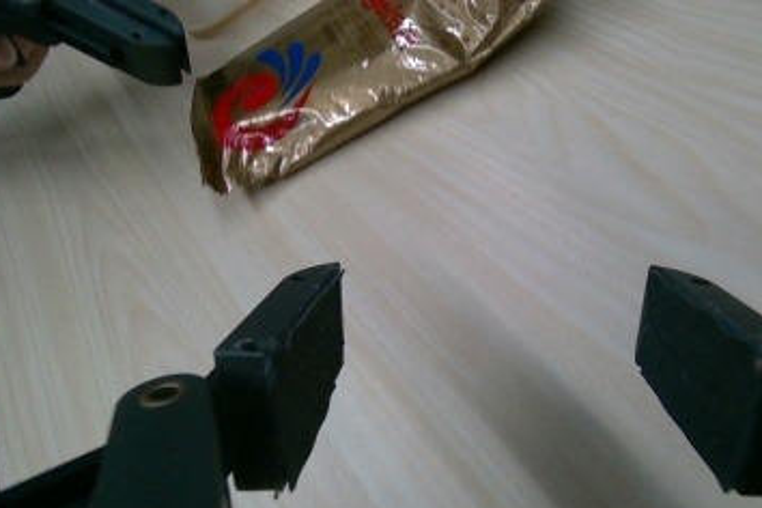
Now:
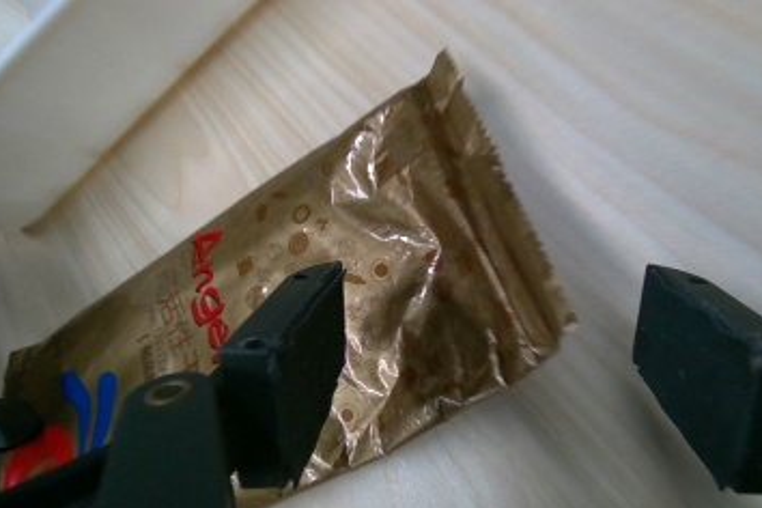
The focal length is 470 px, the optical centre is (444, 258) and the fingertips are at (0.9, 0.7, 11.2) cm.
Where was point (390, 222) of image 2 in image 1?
out of view
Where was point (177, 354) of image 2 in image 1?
[351, 24]
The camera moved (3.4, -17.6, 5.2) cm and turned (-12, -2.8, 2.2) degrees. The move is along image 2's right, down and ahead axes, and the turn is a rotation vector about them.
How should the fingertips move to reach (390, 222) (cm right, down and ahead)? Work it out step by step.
Same point in image 1: out of view, so can't triangulate
Depth ≈ 11.9 cm
Right of the camera = (x - centre x) × depth / focal length = (390 - 444) × 11.9 / 470 = -1.4 cm
Down from the camera = (y - centre y) × depth / focal length = (222 - 258) × 11.9 / 470 = -0.9 cm
From the fingertips = (right, down, depth) - fingertips = (-1.4, -0.9, 11.9) - (0.9, 0.7, 11.2) = (-2.3, -1.6, 0.7) cm
Between the fingers? maybe
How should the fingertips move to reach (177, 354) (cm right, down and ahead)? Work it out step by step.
Same point in image 1: (351, 24)
Lens distortion: small
Corrected for the turn = (351, 24) rotated by (12, 2.8, -2.2) degrees = (351, -108)
Disparity in y = -108 - 354 = -462 px
Pixels from centre = -108 - 258 = -366 px
Depth = (focal length × move down - pixels from centre × move ahead) / disparity = (470 × (-17.6) - (-366) × 5.2) / (-462) = (-8272 - (-1903.2)) / (-462) = -6368.8 / (-462) = 13.8 cm
Right of the camera = (x - centre x) × depth / focal length = (177 - 444) × 13.8 / 470 = -7.8 cm
Down from the camera = (y - centre y) × depth / focal length = (354 - 258) × 13.8 / 470 = 2.8 cm
From the fingertips = (right, down, depth) - fingertips = (-7.8, 2.8, 13.8) - (0.9, 0.7, 11.2) = (-8.7, 2.1, 2.6) cm
Between the fingers? no
